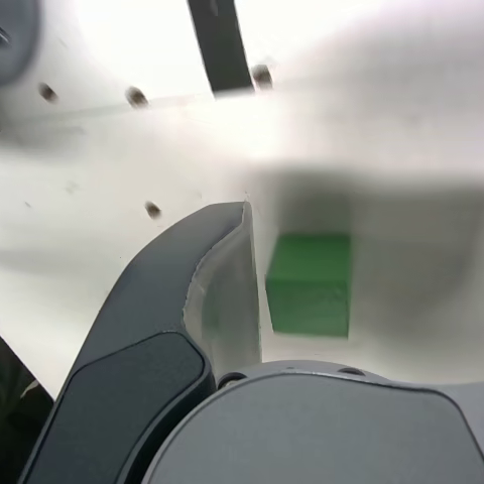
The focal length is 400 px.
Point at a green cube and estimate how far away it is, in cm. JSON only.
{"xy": [309, 274], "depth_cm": 19.0}
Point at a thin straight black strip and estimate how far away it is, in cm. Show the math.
Location: (215, 20)
Edge pixels: (199, 48), (241, 39)
Span in the image = √((241 - 199)² + (48 - 39)²) = 43 px
True span ≈ 1.9 cm
Depth = focal length × true span / span in the image = 400 × 1.9 / 43 = 17.7 cm
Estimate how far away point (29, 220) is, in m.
0.267
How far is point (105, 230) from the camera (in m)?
0.255
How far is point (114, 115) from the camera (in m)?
0.202
